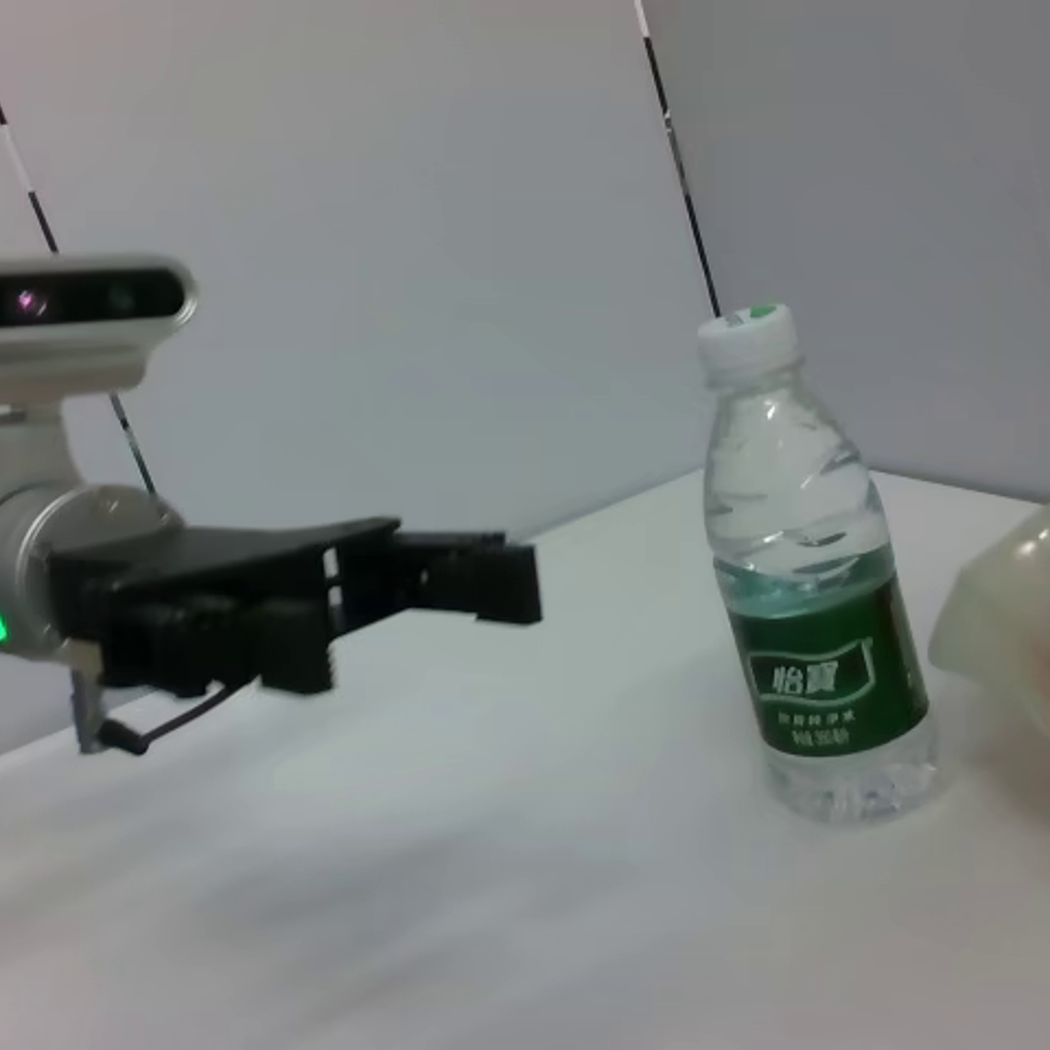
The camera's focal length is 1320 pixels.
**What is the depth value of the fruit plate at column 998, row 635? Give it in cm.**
47.6

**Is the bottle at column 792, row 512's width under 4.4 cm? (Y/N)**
N

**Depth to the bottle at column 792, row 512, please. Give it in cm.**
43.4

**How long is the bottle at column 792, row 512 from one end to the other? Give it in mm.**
180

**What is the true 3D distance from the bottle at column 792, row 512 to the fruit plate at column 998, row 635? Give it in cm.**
10.2

